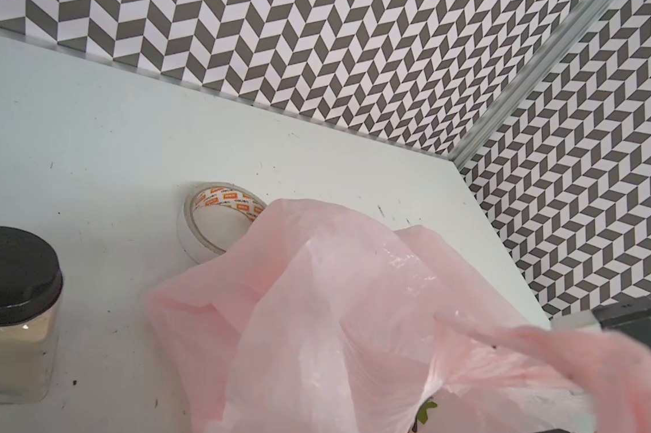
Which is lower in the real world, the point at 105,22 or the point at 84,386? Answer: The point at 84,386 is lower.
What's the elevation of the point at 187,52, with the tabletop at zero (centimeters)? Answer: It's 2.2 centimetres up.
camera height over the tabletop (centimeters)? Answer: It's 30.9 centimetres up.
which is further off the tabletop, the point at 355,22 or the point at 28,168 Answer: The point at 355,22 is higher.
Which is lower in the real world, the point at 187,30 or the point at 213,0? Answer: It's the point at 187,30.
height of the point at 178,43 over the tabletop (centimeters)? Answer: Its height is 2.9 centimetres.
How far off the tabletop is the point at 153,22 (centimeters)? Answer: It's 4.2 centimetres up.
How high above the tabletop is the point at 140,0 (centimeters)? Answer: It's 5.9 centimetres up.
